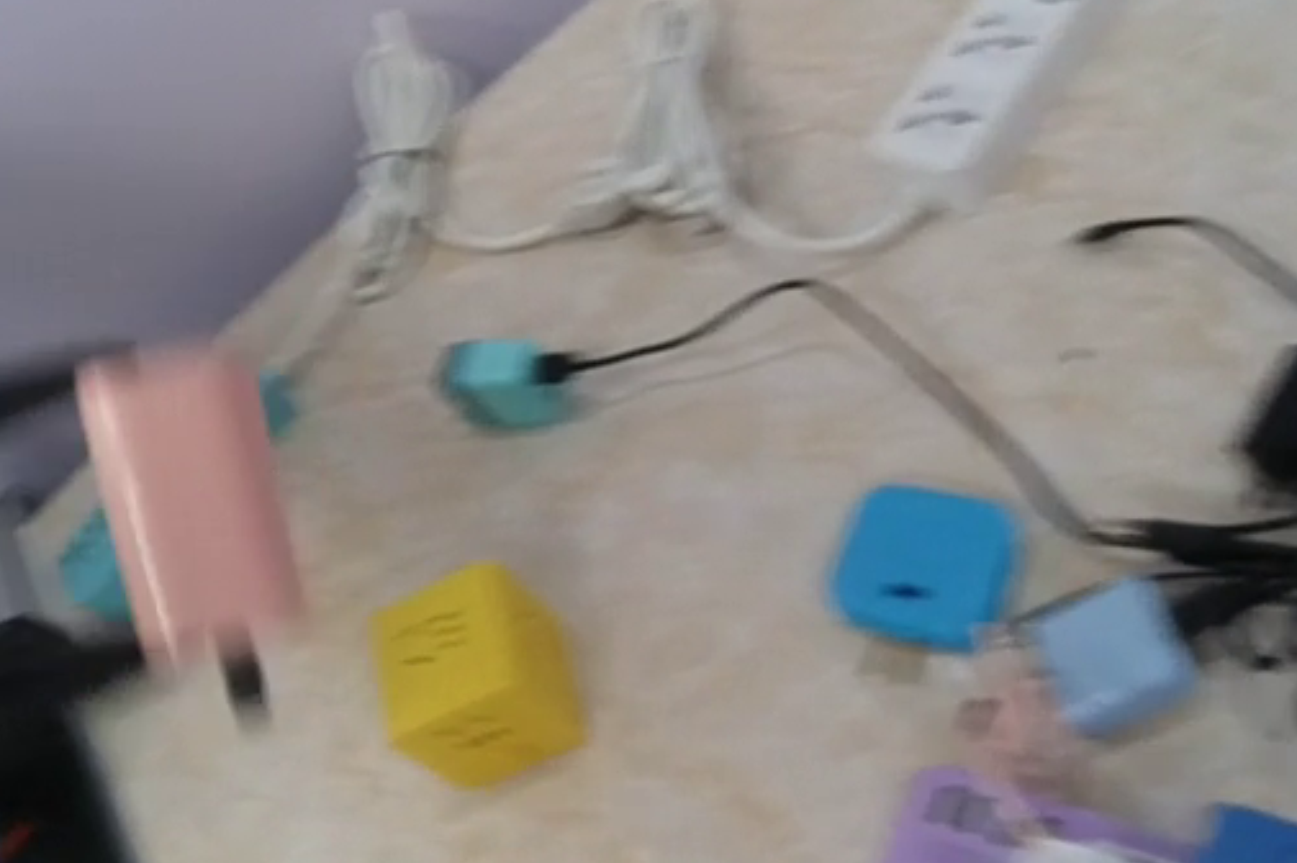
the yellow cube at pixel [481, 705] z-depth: 47cm.
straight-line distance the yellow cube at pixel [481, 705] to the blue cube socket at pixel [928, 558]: 17cm.
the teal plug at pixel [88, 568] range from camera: 65cm.
